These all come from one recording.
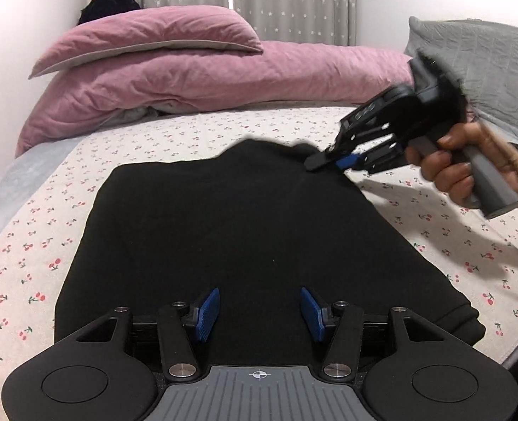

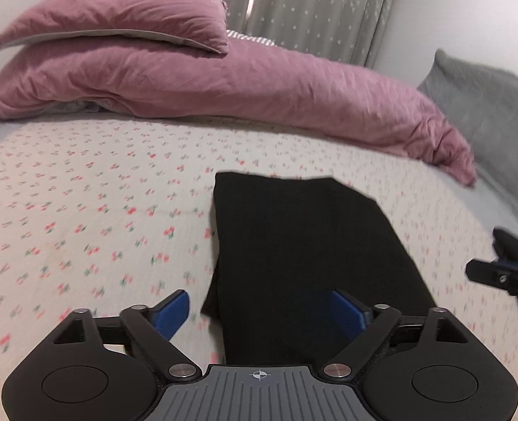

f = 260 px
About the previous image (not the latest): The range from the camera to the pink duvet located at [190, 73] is 575 millimetres.
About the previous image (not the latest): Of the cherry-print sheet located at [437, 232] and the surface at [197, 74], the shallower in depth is the cherry-print sheet located at [437, 232].
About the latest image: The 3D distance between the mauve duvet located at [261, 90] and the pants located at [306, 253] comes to 425 millimetres.
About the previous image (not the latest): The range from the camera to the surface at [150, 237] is 178 millimetres.
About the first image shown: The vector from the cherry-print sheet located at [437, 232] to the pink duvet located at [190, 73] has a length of 616 millimetres.
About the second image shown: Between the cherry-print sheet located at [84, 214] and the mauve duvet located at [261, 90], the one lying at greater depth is the mauve duvet.
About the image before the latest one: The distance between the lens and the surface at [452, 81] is 163 millimetres.
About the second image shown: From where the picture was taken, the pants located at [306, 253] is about 250 millimetres away.
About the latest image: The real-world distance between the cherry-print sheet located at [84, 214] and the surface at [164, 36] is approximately 447 millimetres.
